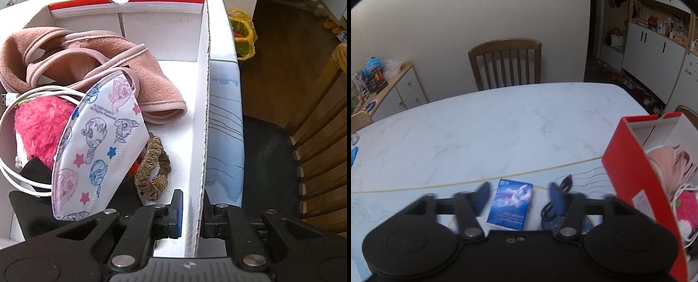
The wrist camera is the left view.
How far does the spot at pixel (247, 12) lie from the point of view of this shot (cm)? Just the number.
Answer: 111.0
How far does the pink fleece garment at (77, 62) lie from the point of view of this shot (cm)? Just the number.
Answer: 18.5
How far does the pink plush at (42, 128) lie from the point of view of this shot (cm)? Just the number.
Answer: 15.3
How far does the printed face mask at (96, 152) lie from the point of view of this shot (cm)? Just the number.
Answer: 14.2
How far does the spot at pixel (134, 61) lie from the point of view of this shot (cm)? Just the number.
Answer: 18.9
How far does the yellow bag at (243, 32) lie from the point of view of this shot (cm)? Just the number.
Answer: 112.8
